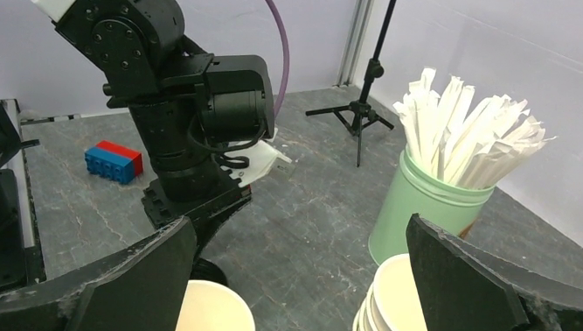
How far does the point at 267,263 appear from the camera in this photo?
0.46 meters

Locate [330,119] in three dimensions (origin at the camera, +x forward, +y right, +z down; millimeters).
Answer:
(794, 83, -95)

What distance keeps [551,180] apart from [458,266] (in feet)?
2.21

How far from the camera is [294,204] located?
558 millimetres

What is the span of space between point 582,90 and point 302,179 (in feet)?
1.51

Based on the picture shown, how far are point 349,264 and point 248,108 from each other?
0.27m

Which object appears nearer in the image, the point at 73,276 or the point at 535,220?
the point at 73,276

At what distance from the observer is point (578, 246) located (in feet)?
1.92

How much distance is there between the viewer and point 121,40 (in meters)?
0.27

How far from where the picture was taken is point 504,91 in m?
0.68

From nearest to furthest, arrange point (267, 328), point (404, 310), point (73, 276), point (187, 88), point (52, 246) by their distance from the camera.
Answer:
point (73, 276), point (404, 310), point (187, 88), point (267, 328), point (52, 246)

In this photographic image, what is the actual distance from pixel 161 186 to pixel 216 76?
0.431 ft

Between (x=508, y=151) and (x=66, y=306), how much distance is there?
35.1 cm

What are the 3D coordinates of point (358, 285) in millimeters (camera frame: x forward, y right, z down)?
(455, 83, 147)

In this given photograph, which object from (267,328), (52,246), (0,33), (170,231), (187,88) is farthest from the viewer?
(0,33)

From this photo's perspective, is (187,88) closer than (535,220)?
Yes

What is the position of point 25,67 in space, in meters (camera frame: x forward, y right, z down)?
(0.645, -0.440, -0.161)

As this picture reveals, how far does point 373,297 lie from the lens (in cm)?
24.8

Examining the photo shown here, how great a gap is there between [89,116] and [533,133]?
28.36 inches

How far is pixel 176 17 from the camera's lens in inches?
12.07

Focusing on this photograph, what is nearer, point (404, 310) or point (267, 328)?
point (404, 310)

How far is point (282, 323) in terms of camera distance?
1.306ft

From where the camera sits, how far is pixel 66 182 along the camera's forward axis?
1.711 ft
